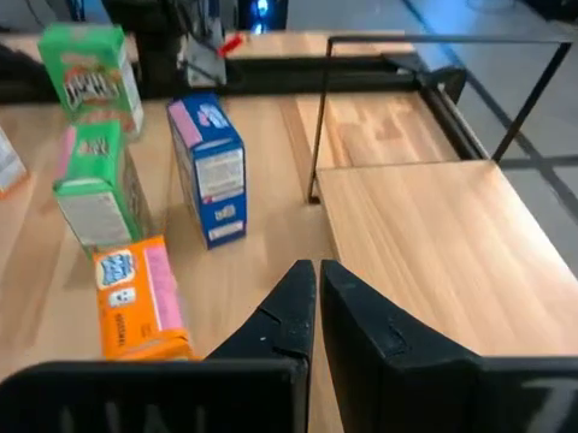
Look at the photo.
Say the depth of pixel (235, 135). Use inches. 11.8 in
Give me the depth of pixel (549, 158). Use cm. 173.0 cm
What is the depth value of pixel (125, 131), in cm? 45.9 cm
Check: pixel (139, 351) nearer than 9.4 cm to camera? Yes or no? no
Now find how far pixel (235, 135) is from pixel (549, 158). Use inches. 73.9 in
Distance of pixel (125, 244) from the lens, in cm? 31.1 cm
